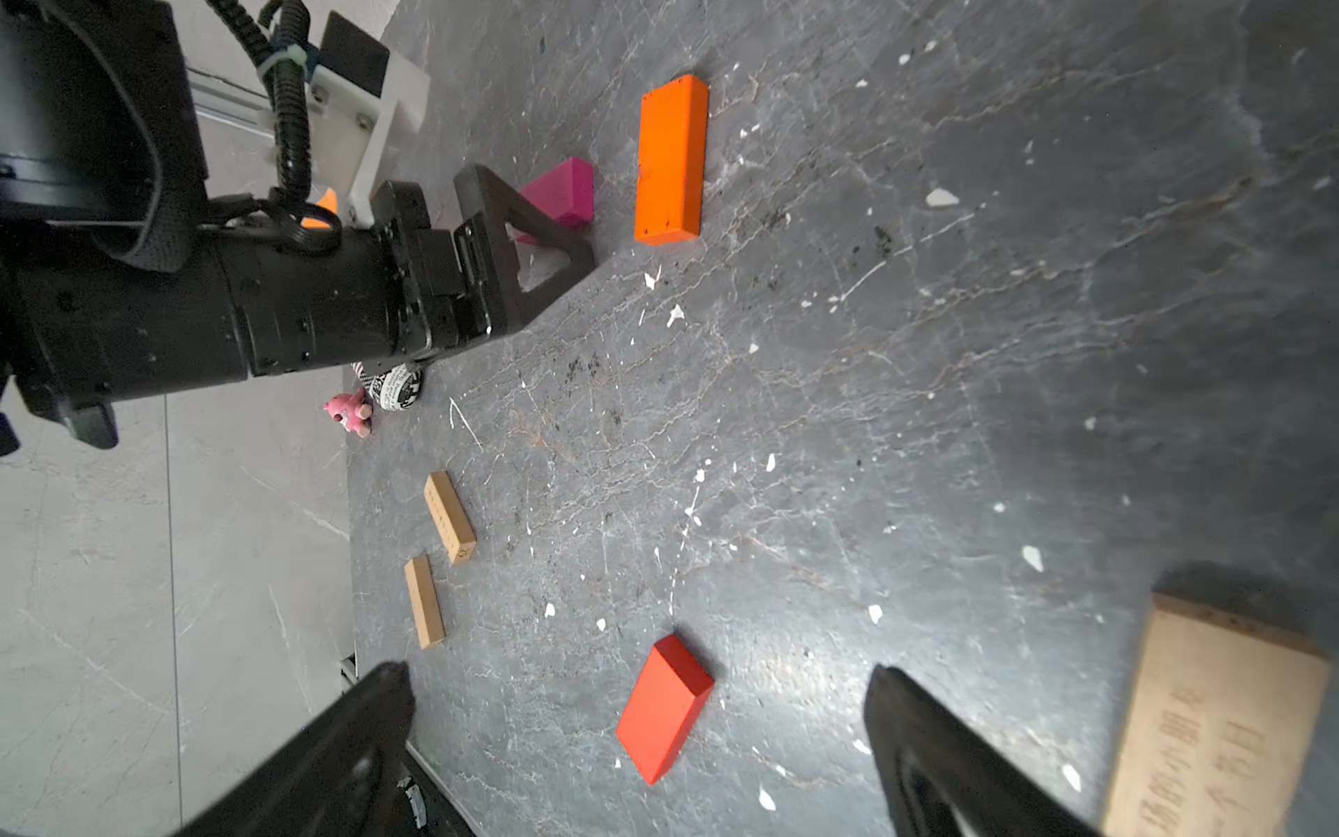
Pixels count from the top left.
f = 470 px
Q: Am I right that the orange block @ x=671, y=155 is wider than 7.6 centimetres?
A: no
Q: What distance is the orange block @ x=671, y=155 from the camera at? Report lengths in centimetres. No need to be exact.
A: 21
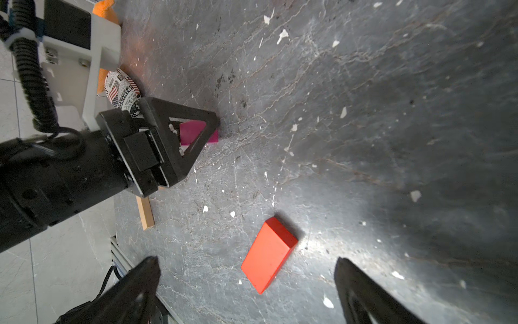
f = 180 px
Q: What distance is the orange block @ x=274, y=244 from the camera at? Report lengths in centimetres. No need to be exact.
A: 15
